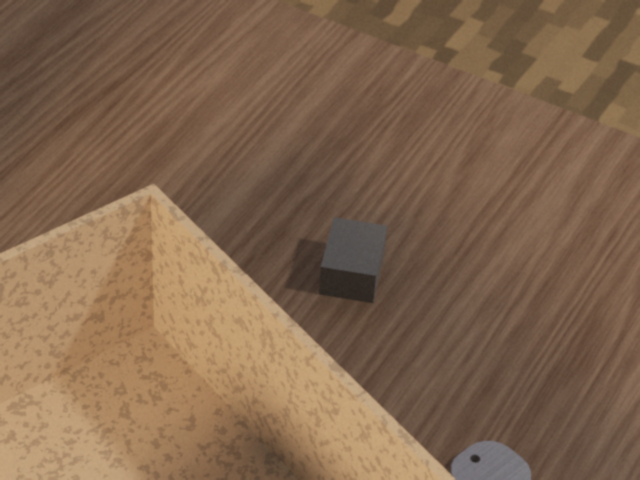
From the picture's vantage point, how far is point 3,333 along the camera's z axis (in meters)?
0.65

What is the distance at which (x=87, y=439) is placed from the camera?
66.1 centimetres

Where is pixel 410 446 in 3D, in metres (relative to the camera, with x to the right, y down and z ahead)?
(0.030, 0.067, 0.572)

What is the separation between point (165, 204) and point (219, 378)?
0.07 meters

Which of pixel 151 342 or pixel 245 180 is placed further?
pixel 245 180

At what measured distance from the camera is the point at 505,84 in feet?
6.70

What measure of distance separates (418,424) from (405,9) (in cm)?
150.7

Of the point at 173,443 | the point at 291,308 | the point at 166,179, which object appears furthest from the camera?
the point at 166,179

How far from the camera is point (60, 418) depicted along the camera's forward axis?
668mm

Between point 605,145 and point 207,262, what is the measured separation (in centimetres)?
24.5

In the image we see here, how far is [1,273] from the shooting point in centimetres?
62.9

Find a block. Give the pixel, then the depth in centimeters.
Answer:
(353,260), 71.9 centimeters

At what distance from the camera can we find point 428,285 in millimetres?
734

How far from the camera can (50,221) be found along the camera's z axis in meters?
0.75

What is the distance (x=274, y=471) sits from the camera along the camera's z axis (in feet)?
2.15

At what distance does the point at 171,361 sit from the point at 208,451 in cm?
4.8

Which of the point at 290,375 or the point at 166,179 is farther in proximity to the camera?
the point at 166,179

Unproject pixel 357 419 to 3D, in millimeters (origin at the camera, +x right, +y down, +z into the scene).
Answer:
(13, 61, 593)
